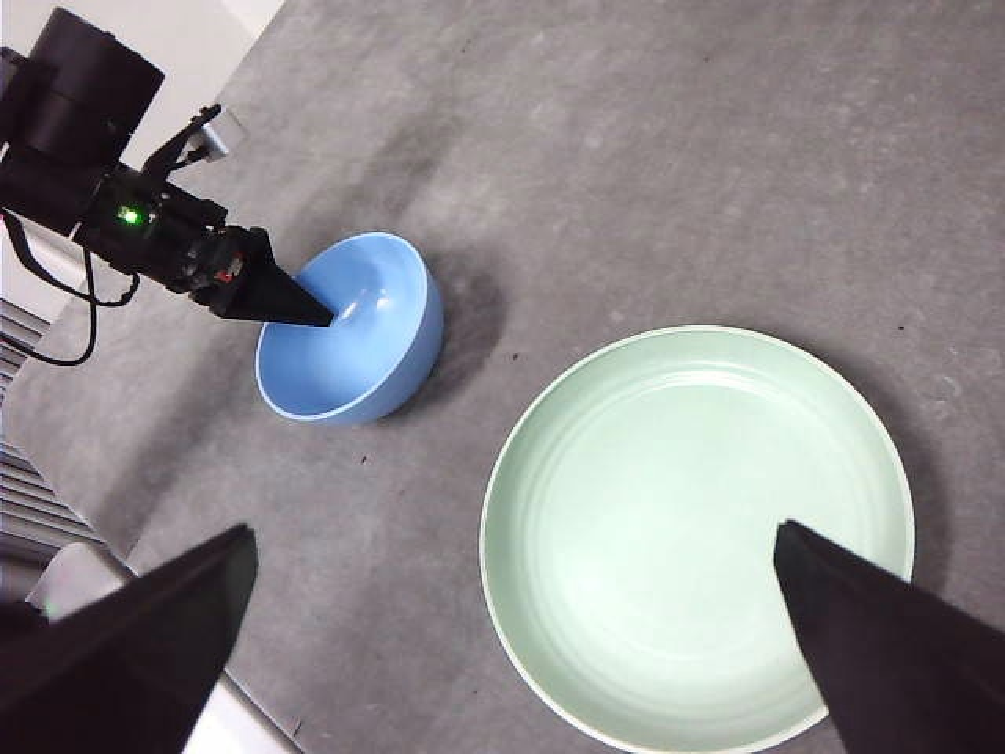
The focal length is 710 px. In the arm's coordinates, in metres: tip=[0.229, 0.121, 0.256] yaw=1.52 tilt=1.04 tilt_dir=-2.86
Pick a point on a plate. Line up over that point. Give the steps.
Plate: pixel (691, 527)
Where the gripper would land: (777, 713)
Gap right in the picture ≈ -0.025 m
Gap up in the picture ≈ 0.084 m
Picture right, in the arm's axes = (cos(yaw), sin(yaw)) = (cos(1.52), sin(1.52)) = (0.051, 0.999)
Picture up, in the arm's axes = (-sin(yaw), cos(yaw)) = (-0.999, 0.051)
Move = gap right × picture right + gap up × picture up = -0.025 × (0.051, 0.999) + 0.084 × (-0.999, 0.051) = (-0.085, -0.021) m
Goal = tip + move = (0.229, 0.121) + (-0.085, -0.021) = (0.144, 0.100) m
Length of the move = √((-0.085)² + (-0.021)²) = 0.088 m
Lined up already (within 0.02 m)? 0.088 ≥ 0.02, so no
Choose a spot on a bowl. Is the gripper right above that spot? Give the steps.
Bowl: pixel (354, 330)
Where the gripper would land: (777, 713)
Gap right in the picture ≈ -0.237 m
Gap up in the picture ≈ 0.258 m
Picture right, in the arm's axes = (cos(yaw), sin(yaw)) = (cos(1.52), sin(1.52)) = (0.051, 0.999)
Picture up, in the arm's axes = (-sin(yaw), cos(yaw)) = (-0.999, 0.051)
Move = gap right × picture right + gap up × picture up = -0.237 × (0.051, 0.999) + 0.258 × (-0.999, 0.051) = (-0.270, -0.224) m
Goal = tip + move = (0.229, 0.121) + (-0.270, -0.224) = (-0.041, -0.103) m
Length of the move = √((-0.270)² + (-0.224)²) = 0.351 m
Lined up (within 0.02 m)? 0.351 ≥ 0.02, so no
